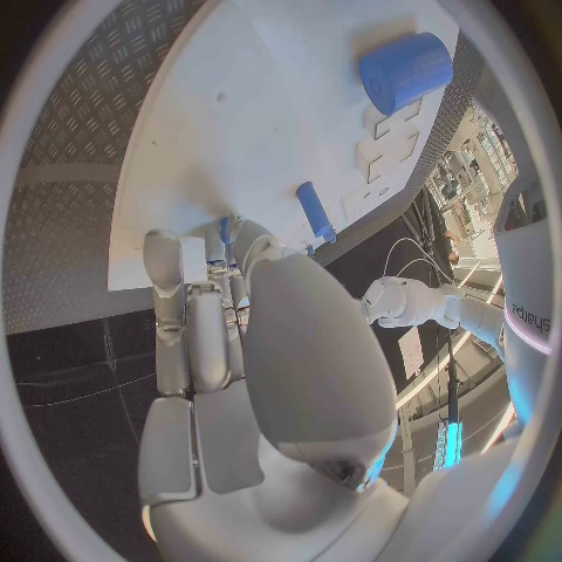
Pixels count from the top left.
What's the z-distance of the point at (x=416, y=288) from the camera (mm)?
319 mm

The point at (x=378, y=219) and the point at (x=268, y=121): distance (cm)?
51.2 cm

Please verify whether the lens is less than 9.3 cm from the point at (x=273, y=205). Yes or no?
no

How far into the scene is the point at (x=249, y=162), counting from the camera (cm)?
9.9 cm

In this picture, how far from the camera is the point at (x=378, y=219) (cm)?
44.4 cm

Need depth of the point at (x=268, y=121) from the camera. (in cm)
7.7 cm

